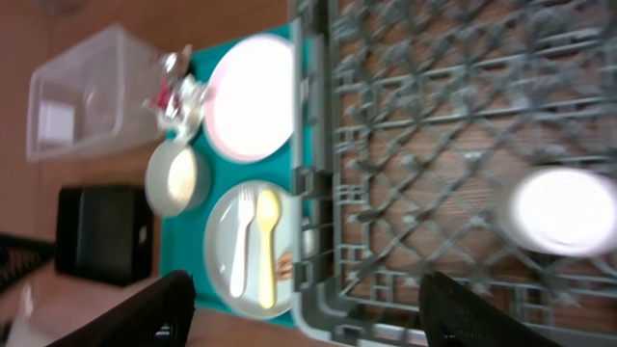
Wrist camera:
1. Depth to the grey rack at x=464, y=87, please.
13.0 inches
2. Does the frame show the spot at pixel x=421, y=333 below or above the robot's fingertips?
below
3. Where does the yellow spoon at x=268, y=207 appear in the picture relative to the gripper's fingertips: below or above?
above
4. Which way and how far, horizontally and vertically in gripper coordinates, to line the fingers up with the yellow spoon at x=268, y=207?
left: 2.1 inches, down: 6.1 inches
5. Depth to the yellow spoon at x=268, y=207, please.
17.2 inches
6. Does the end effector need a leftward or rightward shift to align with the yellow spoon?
left
